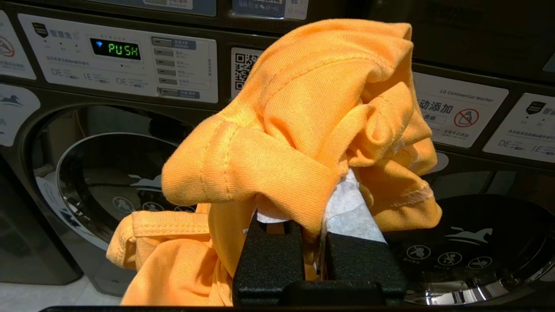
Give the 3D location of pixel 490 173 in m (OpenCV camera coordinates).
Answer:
(0.370, 0.032, 0.488)

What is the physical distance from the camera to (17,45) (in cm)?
42.8

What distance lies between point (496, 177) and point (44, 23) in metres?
0.75

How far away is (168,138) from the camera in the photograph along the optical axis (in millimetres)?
541

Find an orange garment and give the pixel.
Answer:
(303, 129)

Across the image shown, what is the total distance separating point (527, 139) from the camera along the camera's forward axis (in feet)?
1.41

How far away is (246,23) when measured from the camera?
1.273 feet

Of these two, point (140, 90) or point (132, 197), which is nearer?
point (140, 90)

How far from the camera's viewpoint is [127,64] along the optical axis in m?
0.43

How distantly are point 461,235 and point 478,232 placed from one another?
0.110 ft

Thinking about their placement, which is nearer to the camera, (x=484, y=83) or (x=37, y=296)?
(x=484, y=83)

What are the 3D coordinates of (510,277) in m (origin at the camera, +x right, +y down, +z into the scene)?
(0.583, 0.304, 0.700)

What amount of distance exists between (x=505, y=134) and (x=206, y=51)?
467mm

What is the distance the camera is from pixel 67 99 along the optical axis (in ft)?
1.58

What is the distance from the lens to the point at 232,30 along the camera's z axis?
1.308 feet

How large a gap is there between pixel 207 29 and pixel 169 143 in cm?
24.5

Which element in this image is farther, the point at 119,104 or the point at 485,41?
the point at 119,104

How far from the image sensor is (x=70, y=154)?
58.5 cm
